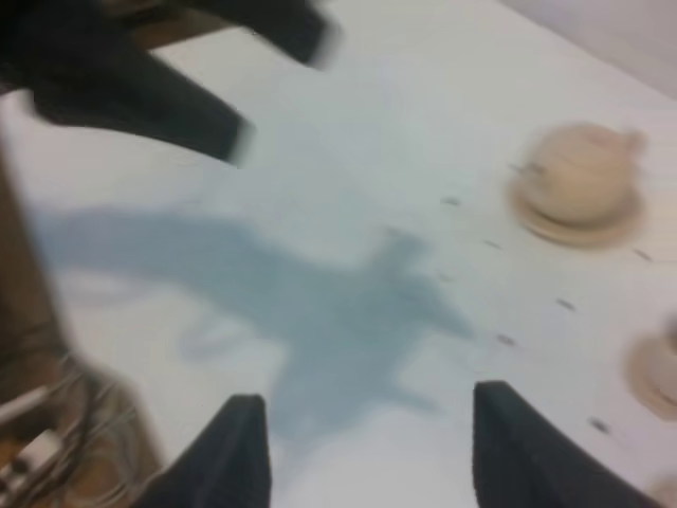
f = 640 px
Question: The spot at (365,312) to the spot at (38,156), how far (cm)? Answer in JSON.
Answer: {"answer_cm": 38.2}

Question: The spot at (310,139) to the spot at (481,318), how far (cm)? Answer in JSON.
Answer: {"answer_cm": 27.5}

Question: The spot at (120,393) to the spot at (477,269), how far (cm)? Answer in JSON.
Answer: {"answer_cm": 28.4}

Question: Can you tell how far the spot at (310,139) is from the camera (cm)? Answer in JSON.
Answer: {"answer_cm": 65.4}

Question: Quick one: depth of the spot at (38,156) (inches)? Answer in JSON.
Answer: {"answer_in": 25.4}

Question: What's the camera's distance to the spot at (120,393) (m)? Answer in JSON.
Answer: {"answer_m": 0.446}

